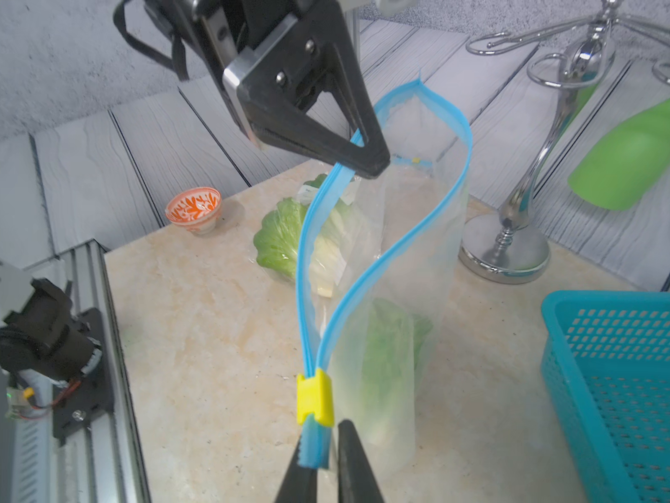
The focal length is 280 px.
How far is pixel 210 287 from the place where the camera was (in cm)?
48.8

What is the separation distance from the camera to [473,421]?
325 millimetres

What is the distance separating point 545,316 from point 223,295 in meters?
0.448

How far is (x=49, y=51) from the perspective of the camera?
0.444 meters

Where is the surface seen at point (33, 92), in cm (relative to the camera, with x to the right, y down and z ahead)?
(-48.2, -23.6, 45.4)

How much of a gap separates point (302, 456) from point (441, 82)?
659 mm

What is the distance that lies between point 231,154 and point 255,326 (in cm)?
41.5

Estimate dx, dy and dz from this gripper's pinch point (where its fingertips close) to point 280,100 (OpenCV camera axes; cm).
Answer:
(-2.6, -12.3, 4.6)

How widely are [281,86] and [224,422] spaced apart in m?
0.364

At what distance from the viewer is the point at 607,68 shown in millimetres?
305

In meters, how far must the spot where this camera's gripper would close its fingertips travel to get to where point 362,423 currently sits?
0.137

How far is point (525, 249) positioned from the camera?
0.458m

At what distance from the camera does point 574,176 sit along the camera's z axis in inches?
15.51

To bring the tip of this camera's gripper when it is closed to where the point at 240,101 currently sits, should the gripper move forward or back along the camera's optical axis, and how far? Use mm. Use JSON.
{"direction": "forward", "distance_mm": 46}

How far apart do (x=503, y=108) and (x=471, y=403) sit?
0.458 metres

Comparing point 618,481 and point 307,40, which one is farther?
point 618,481

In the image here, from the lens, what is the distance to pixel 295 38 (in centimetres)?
13.6

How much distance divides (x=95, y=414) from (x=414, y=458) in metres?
0.404

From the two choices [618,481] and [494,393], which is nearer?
[618,481]

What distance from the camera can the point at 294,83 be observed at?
0.141 metres

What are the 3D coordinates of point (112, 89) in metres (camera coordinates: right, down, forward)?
(-0.394, -0.266, 0.506)

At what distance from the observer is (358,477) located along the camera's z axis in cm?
6.6

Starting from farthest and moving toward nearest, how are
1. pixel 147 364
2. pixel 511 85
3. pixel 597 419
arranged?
pixel 511 85, pixel 147 364, pixel 597 419

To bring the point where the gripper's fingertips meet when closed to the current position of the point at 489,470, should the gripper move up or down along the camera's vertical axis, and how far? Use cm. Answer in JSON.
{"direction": "down", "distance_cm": 16.4}

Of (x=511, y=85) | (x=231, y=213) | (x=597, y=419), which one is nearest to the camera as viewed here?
(x=597, y=419)

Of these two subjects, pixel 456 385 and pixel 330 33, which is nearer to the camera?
pixel 330 33

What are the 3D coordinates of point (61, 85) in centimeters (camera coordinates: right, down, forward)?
(-45.0, -25.3, 46.9)
